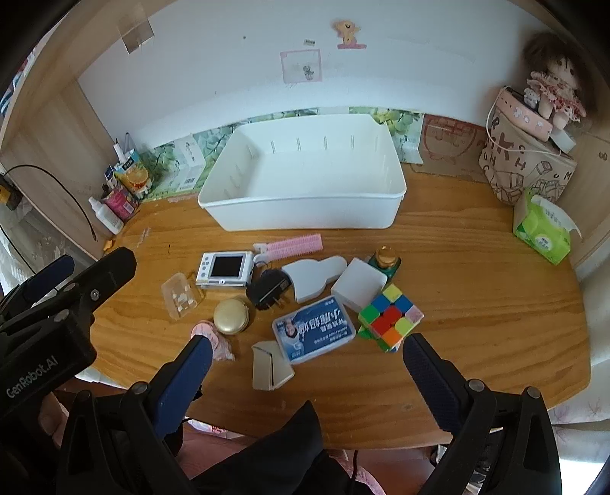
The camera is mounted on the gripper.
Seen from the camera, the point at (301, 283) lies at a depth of 311 millimeters.
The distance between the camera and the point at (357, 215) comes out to 327 millimeters.
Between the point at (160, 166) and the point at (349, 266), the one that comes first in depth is the point at (349, 266).
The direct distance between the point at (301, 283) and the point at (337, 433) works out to 202 millimeters.
